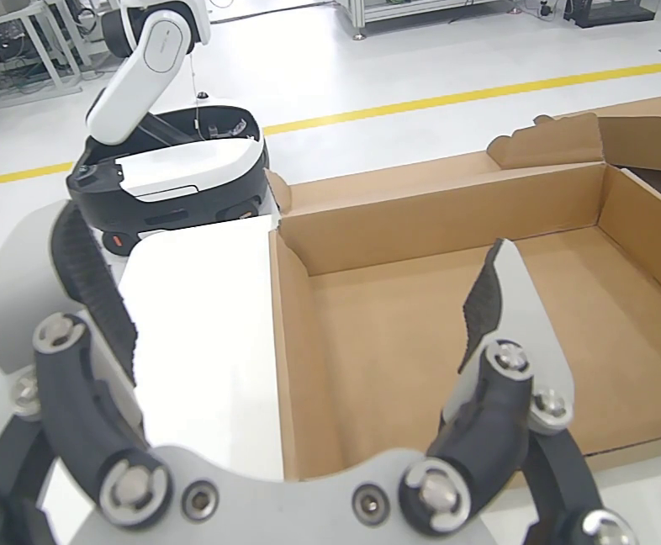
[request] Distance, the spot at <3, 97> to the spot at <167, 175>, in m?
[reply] ~2.99 m.
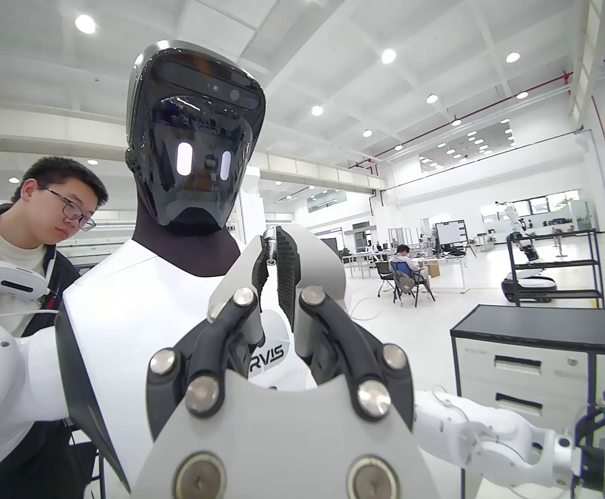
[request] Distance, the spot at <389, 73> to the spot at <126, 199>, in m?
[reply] ~5.90 m.
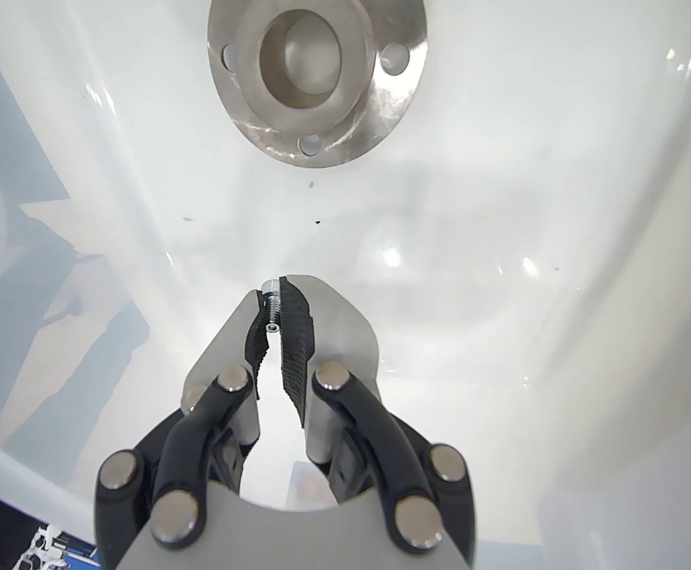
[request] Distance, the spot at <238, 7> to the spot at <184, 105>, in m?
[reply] ~0.04 m.
